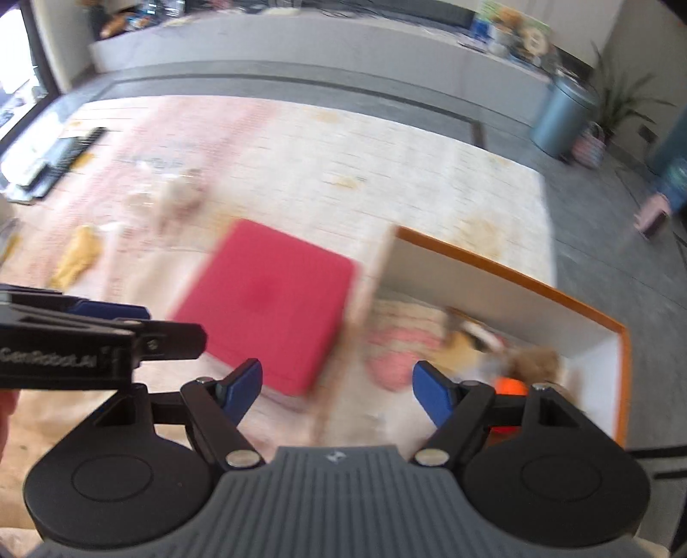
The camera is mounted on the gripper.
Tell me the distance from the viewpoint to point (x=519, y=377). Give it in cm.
It's about 27 centimeters away.

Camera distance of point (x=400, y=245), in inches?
About 12 inches.

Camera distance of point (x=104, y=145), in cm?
I'd say 49 centimeters.

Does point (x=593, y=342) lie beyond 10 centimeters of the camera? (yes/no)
yes

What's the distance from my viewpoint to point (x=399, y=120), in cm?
I'd estimate 126 centimeters.

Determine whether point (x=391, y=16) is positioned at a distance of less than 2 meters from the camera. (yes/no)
yes

